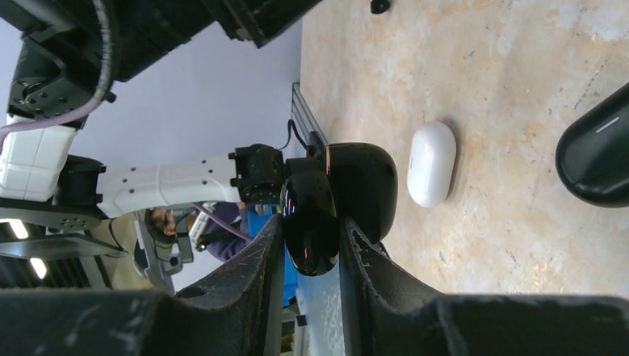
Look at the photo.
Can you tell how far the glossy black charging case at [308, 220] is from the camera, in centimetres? 12.3 centimetres
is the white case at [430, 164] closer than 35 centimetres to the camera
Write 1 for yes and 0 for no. 1
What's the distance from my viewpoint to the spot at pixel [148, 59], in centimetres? 29.7 centimetres
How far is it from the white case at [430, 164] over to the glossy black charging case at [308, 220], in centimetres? 15.4 centimetres
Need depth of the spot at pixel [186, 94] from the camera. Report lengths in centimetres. 77.2 centimetres
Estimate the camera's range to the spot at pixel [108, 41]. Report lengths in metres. 0.270 metres
